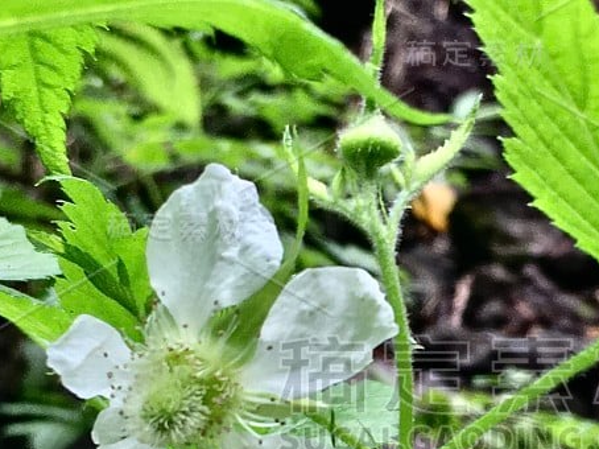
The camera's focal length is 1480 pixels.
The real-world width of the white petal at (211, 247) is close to 12 mm.
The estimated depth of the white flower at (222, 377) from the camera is 150 mm.
